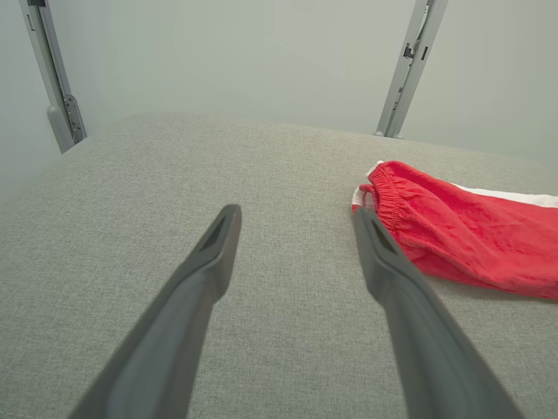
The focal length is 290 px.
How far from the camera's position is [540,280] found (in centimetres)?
24.0

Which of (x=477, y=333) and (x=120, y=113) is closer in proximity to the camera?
(x=477, y=333)

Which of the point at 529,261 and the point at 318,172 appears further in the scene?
the point at 318,172

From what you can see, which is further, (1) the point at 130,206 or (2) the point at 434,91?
(2) the point at 434,91

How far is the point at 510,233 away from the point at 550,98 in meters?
0.844

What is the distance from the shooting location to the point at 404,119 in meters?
0.867

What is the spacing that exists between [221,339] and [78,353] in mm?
99

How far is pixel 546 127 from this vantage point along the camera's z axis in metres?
0.831

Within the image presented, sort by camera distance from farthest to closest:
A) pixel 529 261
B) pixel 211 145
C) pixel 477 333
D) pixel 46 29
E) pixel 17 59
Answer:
pixel 46 29 > pixel 17 59 > pixel 211 145 > pixel 529 261 > pixel 477 333

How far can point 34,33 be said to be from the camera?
26.07 inches

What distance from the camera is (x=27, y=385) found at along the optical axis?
7.33 inches

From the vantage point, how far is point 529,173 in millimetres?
467

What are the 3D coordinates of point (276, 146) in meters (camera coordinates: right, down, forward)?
(-0.003, -0.096, 0.430)

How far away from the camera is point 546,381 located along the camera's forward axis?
21.2 cm

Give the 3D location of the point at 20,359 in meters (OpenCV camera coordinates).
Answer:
(-0.178, 0.103, 0.193)

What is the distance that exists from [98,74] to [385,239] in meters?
1.024

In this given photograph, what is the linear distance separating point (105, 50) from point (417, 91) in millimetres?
912

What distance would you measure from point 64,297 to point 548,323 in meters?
0.413

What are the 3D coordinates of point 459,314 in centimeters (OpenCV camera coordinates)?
(15.7, 9.1, 24.0)

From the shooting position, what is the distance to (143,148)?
0.397 metres

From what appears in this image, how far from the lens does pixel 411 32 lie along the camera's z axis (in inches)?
28.52

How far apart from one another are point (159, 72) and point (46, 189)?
637 mm

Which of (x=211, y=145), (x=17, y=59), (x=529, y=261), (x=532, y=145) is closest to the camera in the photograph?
(x=529, y=261)
